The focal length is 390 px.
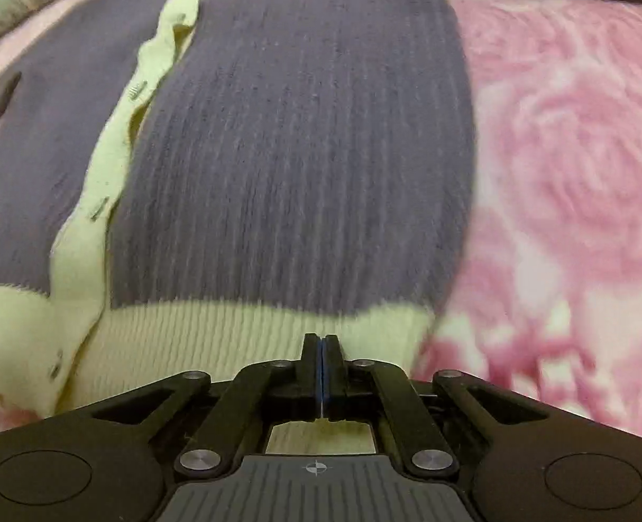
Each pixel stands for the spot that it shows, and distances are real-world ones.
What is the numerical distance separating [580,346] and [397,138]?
0.12 m

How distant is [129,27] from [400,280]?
387 mm

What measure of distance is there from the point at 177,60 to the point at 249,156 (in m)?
0.13

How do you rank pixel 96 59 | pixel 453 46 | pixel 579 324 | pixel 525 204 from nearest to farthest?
pixel 579 324
pixel 525 204
pixel 453 46
pixel 96 59

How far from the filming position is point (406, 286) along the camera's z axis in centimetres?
14.3

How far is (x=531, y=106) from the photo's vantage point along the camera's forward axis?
17.4cm

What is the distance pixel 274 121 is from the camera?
7.37 inches

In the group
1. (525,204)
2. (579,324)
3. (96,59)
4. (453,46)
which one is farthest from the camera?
(96,59)

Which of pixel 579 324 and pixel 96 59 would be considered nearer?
pixel 579 324

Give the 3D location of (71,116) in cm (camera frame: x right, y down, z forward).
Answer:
(-22.0, -12.4, 27.2)

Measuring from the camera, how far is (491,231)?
0.15 meters

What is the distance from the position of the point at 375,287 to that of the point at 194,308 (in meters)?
0.08

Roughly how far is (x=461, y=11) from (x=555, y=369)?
9.09 inches

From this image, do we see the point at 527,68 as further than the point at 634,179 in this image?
Yes

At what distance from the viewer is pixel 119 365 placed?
0.16 meters

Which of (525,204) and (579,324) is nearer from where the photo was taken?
(579,324)

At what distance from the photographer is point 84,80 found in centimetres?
29.4

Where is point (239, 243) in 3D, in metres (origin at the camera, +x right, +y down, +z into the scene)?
(-0.035, -0.007, 0.166)

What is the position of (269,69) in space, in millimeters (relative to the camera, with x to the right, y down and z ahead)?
(-30, -111, 205)

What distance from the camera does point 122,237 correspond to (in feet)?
0.60

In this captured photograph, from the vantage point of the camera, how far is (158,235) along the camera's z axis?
0.585 feet

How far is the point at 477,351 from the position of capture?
0.454 ft

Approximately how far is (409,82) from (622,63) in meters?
0.16
